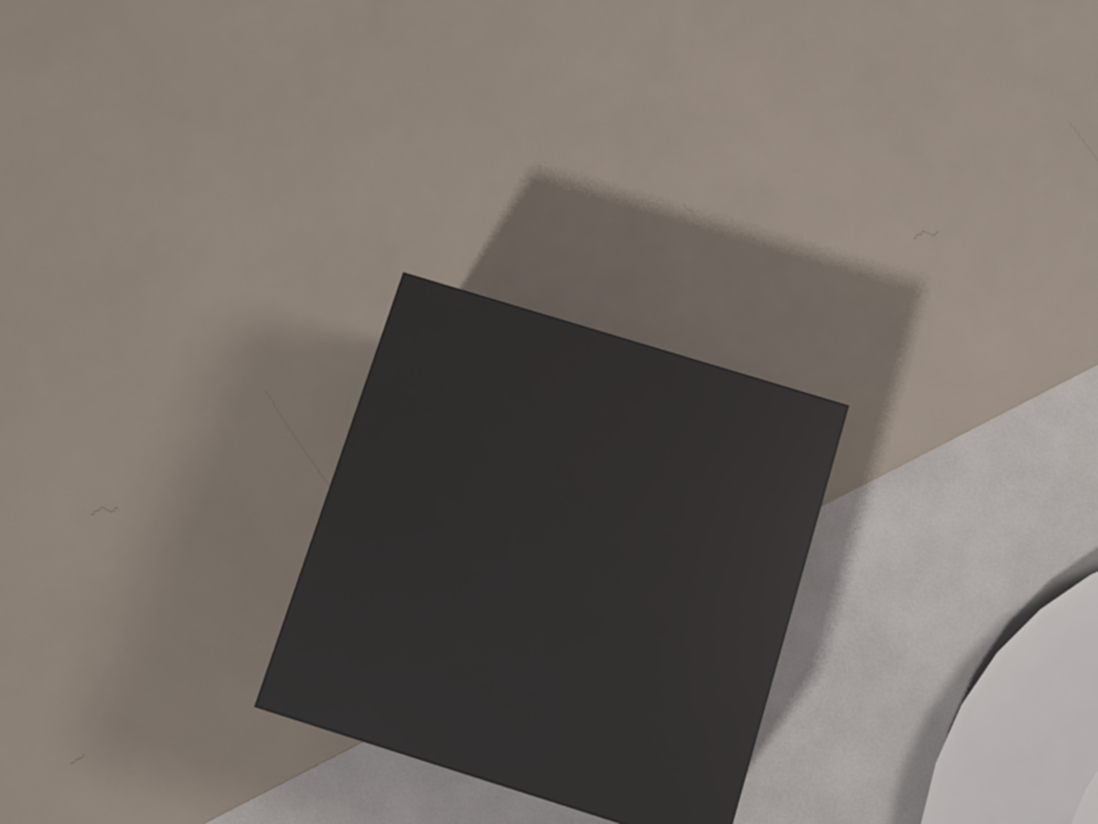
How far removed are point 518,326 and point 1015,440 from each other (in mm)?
190

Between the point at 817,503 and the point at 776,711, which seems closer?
the point at 817,503

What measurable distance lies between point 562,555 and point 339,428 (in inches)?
5.03

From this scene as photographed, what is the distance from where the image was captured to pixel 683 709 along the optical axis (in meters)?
0.456

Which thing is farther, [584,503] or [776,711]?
[776,711]

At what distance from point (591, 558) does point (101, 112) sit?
0.259 m

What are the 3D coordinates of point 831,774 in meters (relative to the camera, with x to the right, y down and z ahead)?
(0.093, 0.119, 0.537)

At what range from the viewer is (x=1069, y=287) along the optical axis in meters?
0.572

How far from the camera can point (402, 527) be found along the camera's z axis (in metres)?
0.467

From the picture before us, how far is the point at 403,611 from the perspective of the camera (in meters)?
0.462

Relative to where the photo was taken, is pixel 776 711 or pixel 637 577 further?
pixel 776 711

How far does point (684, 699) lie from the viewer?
457mm

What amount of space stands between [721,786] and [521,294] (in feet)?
0.645

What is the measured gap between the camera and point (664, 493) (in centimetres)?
46.9

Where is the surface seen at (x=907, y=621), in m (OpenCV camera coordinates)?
(0.120, 0.070, 0.548)

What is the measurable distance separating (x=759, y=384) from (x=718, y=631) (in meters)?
0.073

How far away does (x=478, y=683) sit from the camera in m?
0.458

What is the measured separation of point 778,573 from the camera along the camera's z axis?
0.464 metres

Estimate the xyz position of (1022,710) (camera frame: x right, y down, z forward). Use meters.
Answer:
(0.153, 0.096, 0.527)

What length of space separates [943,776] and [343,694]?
197mm

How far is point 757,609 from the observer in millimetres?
462
